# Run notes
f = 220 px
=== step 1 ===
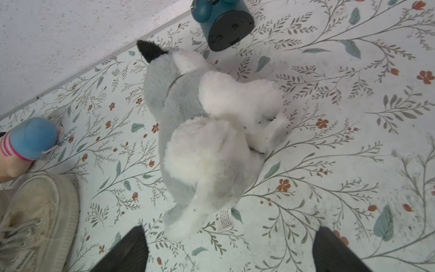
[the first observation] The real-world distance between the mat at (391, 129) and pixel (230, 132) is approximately 196 millimeters.
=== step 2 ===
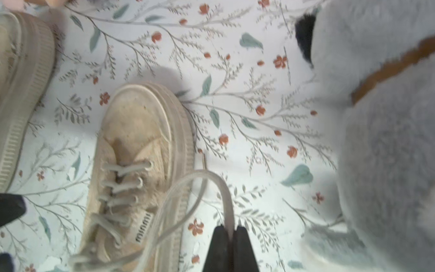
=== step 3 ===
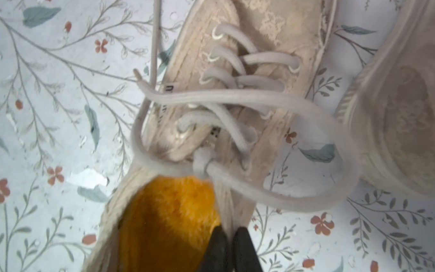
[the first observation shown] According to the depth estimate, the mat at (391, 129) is 237 millimeters from the camera.
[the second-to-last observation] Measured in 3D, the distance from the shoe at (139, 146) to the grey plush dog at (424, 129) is 223 millimeters.
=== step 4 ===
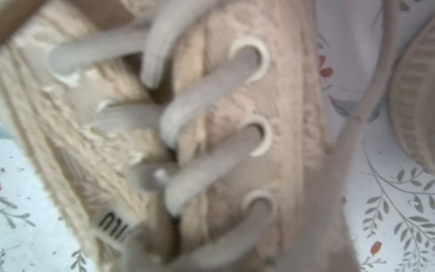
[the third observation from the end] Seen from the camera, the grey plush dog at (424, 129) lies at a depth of 118 millimeters.
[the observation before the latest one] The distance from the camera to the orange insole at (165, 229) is 113 millimeters.
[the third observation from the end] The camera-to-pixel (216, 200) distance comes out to 244 millimeters.
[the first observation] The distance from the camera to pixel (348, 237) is 229 millimeters.
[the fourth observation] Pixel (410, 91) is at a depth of 83 millimeters.
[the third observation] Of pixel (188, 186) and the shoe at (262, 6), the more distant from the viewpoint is the shoe at (262, 6).
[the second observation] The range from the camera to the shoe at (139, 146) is 220 millimeters.
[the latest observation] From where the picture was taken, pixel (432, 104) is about 76 millimeters away.
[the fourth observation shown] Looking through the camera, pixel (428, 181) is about 116 millimeters away.
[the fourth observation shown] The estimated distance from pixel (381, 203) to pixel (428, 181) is 28 millimeters.
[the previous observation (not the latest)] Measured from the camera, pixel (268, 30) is 151 millimeters away.
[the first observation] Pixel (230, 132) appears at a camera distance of 193 millimeters.
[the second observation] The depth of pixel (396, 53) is 142 millimeters.
